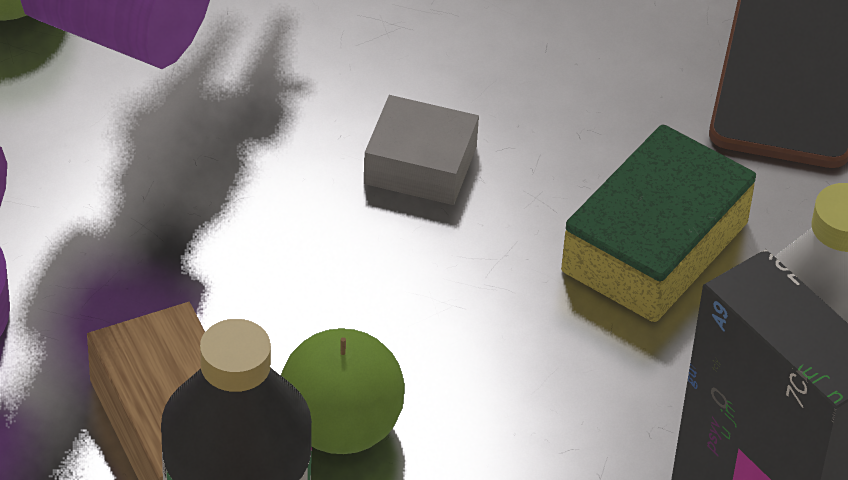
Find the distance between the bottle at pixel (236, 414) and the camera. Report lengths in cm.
127
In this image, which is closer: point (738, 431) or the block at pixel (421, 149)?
point (738, 431)
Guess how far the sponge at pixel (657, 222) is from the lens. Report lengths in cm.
151
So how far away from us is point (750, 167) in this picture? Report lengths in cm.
159
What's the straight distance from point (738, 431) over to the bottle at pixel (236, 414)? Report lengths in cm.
23
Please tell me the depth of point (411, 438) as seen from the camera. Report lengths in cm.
146
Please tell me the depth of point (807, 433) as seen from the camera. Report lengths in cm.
128
